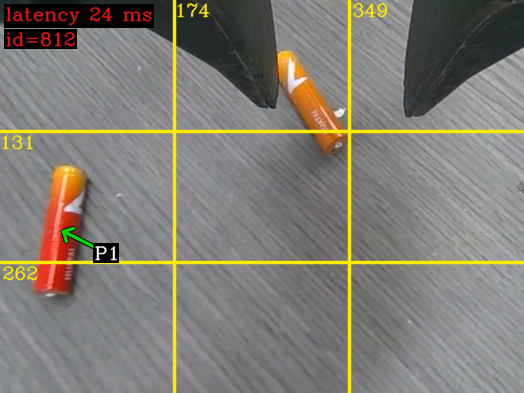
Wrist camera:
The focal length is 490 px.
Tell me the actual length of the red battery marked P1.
~4.3 centimetres
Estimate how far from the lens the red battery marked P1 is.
~15.9 centimetres
